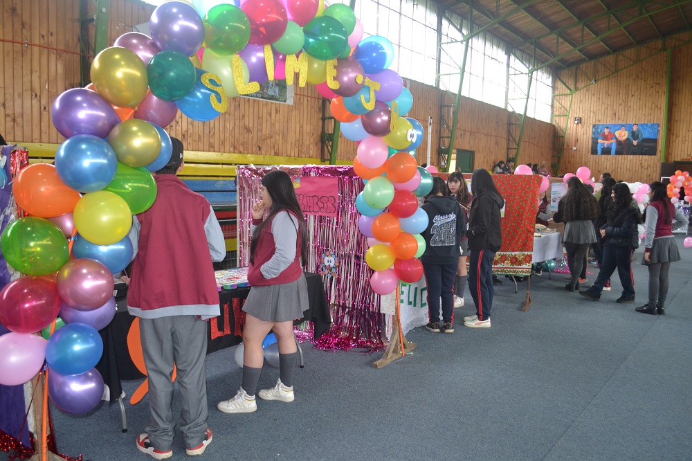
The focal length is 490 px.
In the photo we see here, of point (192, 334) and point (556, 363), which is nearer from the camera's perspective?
point (192, 334)

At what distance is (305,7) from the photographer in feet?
8.05

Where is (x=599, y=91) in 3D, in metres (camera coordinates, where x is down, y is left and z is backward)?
(-5.36, -9.75, -18.80)

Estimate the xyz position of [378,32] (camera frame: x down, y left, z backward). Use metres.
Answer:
(-4.39, -0.72, -10.87)

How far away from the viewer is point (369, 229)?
3.52 metres

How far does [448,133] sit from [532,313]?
31.1ft

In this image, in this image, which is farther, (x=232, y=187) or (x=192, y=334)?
(x=232, y=187)

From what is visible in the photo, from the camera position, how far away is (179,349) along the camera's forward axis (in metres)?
2.17

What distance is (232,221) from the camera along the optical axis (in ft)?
26.6

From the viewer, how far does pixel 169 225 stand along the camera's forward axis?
2072 millimetres

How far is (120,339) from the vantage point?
8.29ft

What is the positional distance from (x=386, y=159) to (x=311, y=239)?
1.08 m

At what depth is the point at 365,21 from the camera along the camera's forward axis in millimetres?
10484

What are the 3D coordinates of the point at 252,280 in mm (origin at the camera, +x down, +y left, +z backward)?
(269, 499, -2621)

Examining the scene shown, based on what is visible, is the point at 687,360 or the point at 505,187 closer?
the point at 687,360

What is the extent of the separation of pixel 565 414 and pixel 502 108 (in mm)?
15366

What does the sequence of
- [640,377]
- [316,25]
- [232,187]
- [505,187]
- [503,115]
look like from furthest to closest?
[503,115]
[232,187]
[505,187]
[640,377]
[316,25]

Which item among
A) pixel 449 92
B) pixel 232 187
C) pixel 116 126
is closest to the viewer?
pixel 116 126

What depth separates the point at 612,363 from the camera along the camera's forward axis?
3664 mm

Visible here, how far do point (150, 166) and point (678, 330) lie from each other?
4.78 meters

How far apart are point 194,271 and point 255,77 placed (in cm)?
105

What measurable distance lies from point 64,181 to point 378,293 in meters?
2.34

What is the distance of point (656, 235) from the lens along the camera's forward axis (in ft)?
15.8
